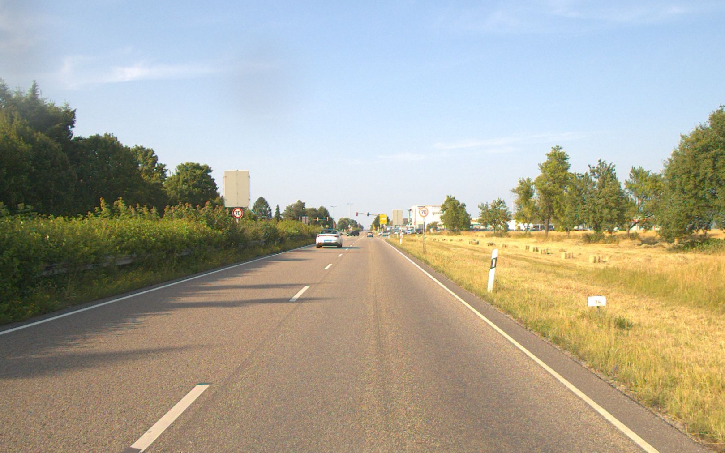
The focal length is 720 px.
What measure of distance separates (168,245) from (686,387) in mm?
18320

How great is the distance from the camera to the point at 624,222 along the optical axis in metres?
65.6

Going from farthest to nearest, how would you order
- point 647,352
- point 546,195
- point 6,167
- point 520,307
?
1. point 546,195
2. point 6,167
3. point 520,307
4. point 647,352

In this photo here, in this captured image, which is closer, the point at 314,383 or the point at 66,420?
the point at 66,420

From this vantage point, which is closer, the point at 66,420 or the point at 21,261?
the point at 66,420

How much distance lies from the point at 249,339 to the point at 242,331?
2.58 feet

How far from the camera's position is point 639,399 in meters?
6.72

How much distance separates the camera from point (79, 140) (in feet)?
232

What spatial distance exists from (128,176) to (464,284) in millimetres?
58760

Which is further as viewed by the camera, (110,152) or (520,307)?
(110,152)

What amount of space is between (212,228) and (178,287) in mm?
13878

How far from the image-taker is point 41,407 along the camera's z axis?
6215mm

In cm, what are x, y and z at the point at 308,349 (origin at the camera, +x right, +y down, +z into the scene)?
(-68, 148, 916)

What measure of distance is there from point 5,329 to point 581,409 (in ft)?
27.9

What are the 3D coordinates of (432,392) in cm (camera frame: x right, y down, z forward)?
(67, 149, 681)

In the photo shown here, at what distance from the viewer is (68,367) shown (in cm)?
796

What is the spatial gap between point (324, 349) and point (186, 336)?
2215 mm

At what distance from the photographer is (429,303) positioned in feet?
48.5

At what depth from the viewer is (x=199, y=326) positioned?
11133 mm

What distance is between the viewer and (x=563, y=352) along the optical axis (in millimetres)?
8968

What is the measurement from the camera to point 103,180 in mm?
69273

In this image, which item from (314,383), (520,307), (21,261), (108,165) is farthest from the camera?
(108,165)

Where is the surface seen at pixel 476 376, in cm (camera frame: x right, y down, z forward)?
(119, 150, 753)
